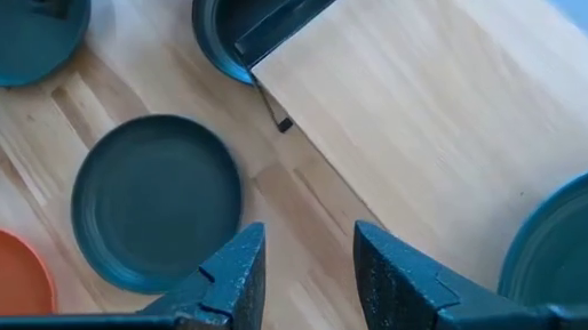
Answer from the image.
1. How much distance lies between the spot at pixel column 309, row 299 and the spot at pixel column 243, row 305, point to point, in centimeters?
35
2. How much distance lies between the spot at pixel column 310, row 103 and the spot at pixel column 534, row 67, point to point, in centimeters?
16
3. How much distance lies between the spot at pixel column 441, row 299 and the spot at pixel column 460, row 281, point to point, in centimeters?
1
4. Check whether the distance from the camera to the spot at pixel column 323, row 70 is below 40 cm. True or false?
true
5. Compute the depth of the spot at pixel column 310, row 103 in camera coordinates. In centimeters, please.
28
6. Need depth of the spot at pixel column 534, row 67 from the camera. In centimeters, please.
27
